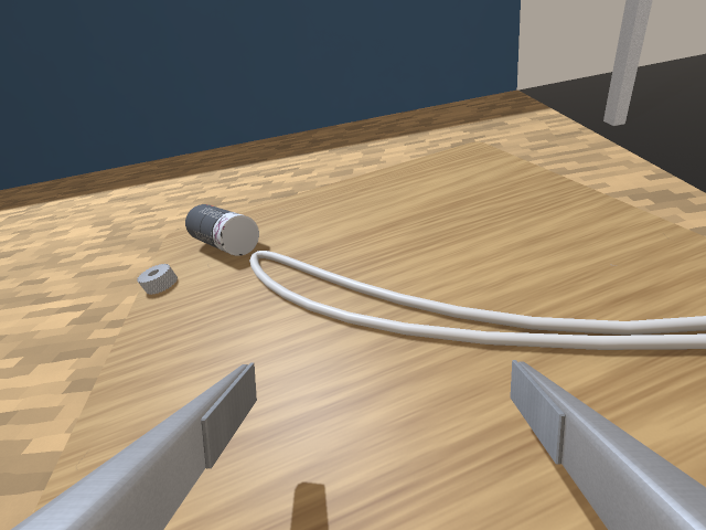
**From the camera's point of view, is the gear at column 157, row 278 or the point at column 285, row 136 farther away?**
That would be the point at column 285, row 136.

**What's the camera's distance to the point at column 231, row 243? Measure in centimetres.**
The point at column 231, row 243 sits about 27.7cm away.

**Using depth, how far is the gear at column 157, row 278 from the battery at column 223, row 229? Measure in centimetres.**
They're about 5.9cm apart.

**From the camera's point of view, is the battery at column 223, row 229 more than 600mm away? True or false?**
False

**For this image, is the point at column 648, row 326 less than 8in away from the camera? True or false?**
True

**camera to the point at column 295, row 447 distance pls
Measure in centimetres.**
That's 14.3cm.

